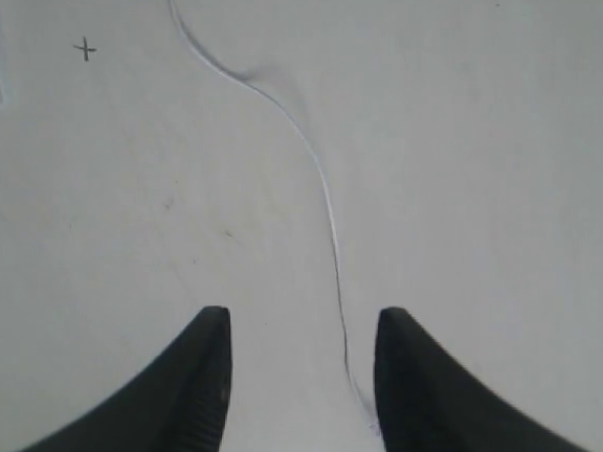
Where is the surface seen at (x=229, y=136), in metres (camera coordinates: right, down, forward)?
(-0.035, -0.044, 0.253)

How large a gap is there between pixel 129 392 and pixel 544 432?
6.1 centimetres

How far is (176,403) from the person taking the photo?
0.257 ft

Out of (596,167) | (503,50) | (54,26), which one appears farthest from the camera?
(596,167)

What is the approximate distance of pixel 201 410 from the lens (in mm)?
91

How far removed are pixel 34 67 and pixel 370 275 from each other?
0.192 meters

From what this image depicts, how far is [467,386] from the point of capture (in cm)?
8.5

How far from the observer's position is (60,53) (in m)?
0.232

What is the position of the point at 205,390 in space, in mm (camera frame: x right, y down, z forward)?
(-17, 29, 93)

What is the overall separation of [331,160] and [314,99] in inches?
1.26

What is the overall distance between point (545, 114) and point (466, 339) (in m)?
0.135

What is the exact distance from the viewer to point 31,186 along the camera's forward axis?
0.783ft

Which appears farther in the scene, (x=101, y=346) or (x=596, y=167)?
(x=596, y=167)

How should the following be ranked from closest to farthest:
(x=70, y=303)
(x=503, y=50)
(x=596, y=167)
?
1. (x=70, y=303)
2. (x=503, y=50)
3. (x=596, y=167)

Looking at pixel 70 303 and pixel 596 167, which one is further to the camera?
pixel 596 167

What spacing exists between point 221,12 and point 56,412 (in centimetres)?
21.0

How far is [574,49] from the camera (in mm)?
284

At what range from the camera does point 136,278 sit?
256mm

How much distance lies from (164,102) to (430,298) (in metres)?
0.176

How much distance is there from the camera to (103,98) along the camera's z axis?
0.238 metres

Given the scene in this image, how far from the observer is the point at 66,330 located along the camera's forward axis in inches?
9.97

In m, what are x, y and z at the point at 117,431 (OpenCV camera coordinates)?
(-0.024, 0.027, 0.070)

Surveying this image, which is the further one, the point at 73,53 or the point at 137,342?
the point at 137,342
